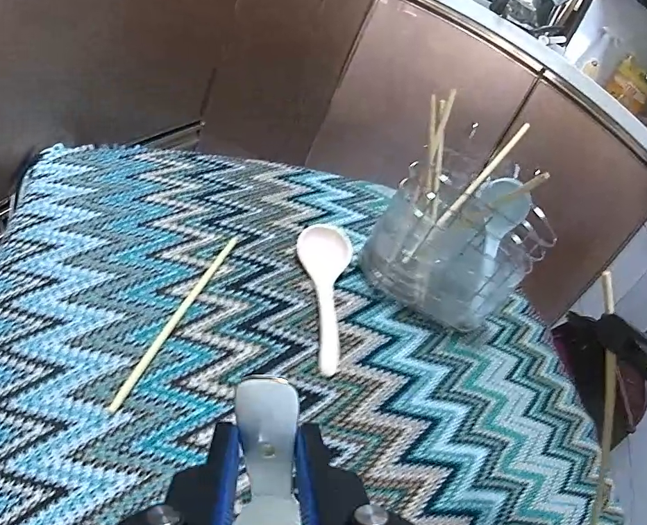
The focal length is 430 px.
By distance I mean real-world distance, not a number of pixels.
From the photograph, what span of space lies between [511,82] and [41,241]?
1046 mm

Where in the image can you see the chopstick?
(609, 424)

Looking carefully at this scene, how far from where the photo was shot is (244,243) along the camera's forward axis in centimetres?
37.8

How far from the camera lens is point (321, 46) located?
0.867 meters

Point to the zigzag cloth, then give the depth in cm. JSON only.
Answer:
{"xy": [79, 284], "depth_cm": 27.6}

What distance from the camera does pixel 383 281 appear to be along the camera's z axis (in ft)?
1.291

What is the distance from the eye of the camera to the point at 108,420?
0.216 meters

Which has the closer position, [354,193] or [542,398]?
[542,398]

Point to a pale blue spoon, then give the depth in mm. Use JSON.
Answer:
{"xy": [267, 410], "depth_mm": 124}

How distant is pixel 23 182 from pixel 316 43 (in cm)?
68.6

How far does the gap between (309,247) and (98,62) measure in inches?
11.81

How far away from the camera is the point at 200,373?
26.5 cm

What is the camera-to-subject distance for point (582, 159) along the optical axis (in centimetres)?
93.6

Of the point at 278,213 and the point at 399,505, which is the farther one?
the point at 278,213

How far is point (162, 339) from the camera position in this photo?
26.8 cm

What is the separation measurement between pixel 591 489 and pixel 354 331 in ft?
0.998

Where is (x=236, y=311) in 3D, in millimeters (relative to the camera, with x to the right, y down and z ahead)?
(-66, 37, 317)

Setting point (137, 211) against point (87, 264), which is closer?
point (87, 264)

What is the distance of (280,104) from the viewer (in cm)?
87.3

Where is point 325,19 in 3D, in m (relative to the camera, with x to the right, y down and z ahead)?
(0.019, -0.515, 0.797)
